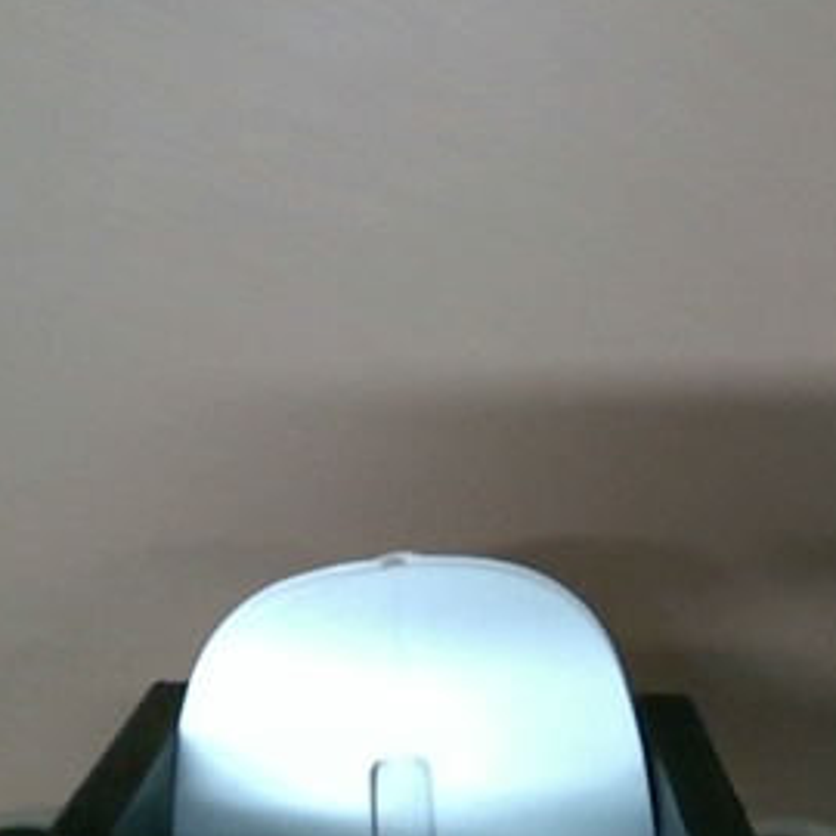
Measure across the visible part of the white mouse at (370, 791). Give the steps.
Physical span ≈ 5.3 cm
Opposite edges: (178, 791), (648, 791)
Span in the image = 648 − 178 = 470 px
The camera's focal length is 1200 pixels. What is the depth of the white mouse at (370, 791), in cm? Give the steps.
Depth = focal length × physical span ÷ span in the image = 1200 × 5.3 ÷ 470 = 13.5 cm
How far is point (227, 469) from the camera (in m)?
0.202
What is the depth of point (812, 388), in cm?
19.3
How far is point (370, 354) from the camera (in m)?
0.199
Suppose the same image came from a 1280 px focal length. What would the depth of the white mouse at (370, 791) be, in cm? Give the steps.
Depth = focal length × physical span ÷ span in the image = 1280 × 5.3 ÷ 470 = 14.4 cm
